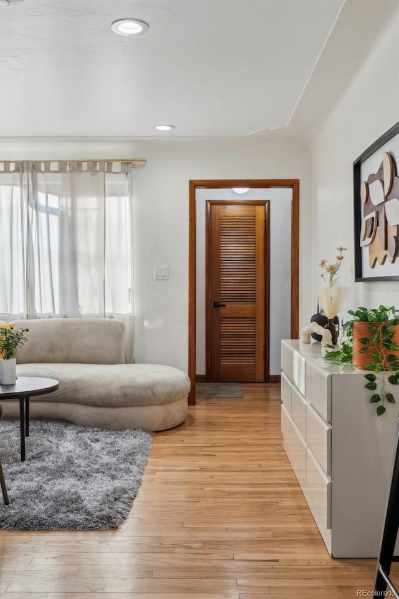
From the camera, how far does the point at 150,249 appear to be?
5.26 meters

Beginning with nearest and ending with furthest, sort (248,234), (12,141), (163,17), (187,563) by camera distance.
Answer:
(187,563) → (163,17) → (12,141) → (248,234)

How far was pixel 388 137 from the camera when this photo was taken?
2727mm

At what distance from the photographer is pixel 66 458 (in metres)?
3.40

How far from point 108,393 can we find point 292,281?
2087 mm

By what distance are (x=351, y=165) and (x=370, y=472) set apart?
208cm

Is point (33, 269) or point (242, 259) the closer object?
point (33, 269)

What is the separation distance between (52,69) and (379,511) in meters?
3.06

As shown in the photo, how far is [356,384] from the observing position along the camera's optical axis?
226cm

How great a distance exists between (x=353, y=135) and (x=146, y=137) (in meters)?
2.14

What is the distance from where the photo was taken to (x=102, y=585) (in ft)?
6.72

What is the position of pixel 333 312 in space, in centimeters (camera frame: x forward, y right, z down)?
(313, 78, 7)

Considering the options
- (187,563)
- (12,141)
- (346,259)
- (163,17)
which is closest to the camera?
(187,563)

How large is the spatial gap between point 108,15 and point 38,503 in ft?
8.11

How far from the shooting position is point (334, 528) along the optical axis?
2258mm

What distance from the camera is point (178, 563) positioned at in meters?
2.22

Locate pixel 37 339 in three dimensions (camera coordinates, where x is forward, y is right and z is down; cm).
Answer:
(498, -151, 37)

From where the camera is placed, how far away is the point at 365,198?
3162mm

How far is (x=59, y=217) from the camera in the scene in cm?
521

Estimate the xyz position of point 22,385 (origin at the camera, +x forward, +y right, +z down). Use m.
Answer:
(3.71, -1.23, 0.59)

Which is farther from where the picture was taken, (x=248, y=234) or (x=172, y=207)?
(x=248, y=234)

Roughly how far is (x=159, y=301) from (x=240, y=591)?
3.47 meters

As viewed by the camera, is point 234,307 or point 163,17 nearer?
point 163,17
